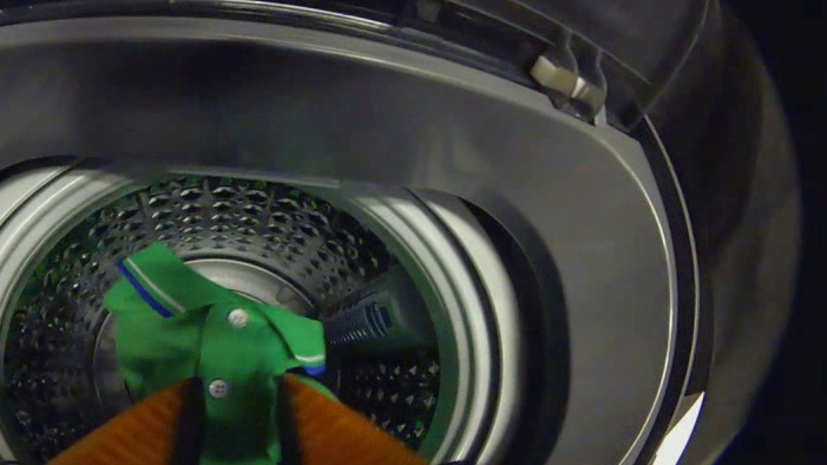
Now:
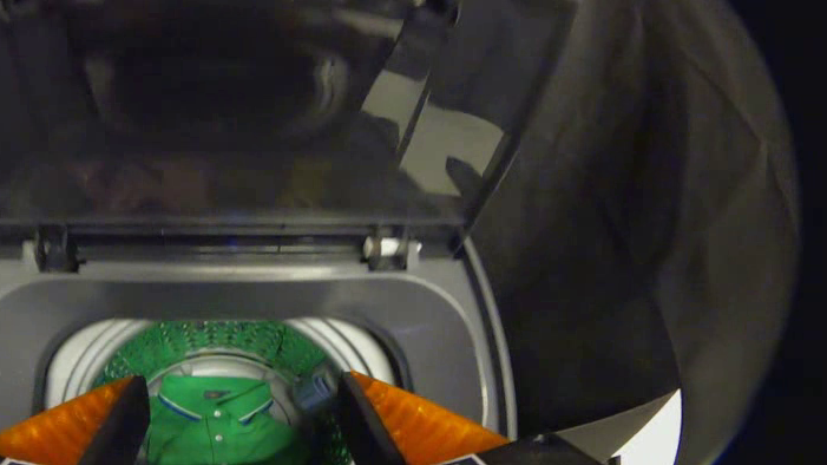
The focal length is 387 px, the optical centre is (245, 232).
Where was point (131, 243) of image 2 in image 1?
out of view
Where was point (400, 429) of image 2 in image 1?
on the gripper
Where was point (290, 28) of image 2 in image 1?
out of view
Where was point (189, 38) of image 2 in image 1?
out of view
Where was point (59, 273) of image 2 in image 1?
out of view
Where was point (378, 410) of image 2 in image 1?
on the gripper
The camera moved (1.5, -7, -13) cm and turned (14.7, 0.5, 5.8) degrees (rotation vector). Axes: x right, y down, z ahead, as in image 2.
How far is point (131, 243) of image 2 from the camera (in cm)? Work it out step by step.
Same point in image 1: out of view, so can't triangulate
Depth ≈ 24.6 cm
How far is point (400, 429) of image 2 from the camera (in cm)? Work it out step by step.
Same point in image 1: it moves with the camera, so can't triangulate
Depth ≈ 10.1 cm
